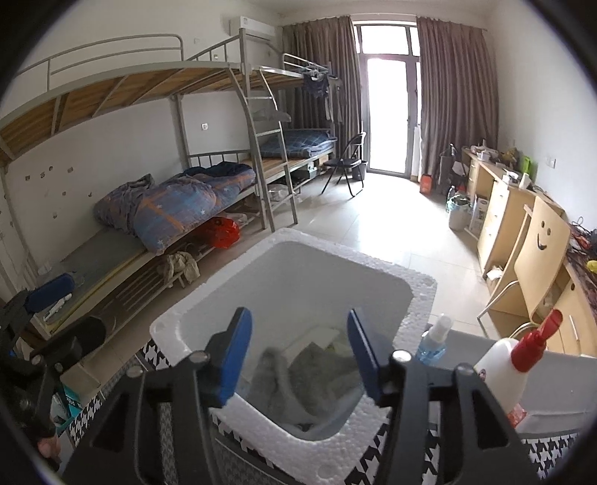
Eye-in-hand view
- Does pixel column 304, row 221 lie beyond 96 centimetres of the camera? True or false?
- true
